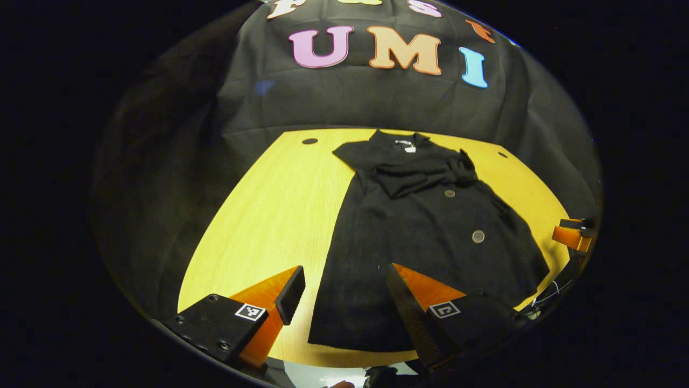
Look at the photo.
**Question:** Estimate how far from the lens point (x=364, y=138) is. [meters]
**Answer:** ~0.522 m.

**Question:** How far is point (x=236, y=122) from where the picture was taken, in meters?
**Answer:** ~0.683 m.

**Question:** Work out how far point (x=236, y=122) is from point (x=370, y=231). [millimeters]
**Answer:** ~901 mm.

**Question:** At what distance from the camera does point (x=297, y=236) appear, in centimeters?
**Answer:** ~22.6 cm.

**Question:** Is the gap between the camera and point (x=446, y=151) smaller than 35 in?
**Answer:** Yes.

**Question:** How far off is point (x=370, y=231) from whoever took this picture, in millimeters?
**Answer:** ~222 mm.

